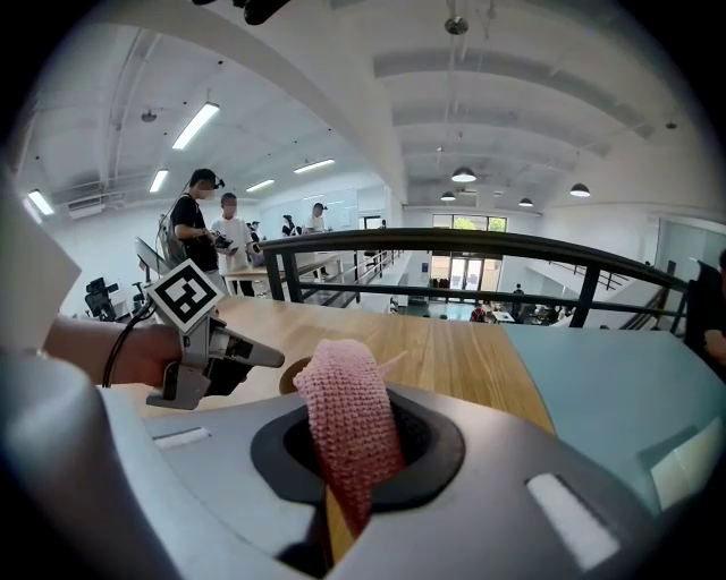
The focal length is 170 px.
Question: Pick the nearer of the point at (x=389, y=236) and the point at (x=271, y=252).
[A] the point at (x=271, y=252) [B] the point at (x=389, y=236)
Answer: B

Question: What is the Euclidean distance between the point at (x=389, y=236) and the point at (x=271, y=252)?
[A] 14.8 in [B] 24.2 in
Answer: B

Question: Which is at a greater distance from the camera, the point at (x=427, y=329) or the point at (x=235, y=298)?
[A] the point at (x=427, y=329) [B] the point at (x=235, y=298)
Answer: B

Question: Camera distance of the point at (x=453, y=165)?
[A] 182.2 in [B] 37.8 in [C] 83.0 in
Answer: A

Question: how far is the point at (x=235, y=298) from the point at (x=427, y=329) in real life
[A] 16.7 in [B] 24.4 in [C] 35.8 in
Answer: C

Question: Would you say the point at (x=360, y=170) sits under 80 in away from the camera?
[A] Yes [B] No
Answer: B

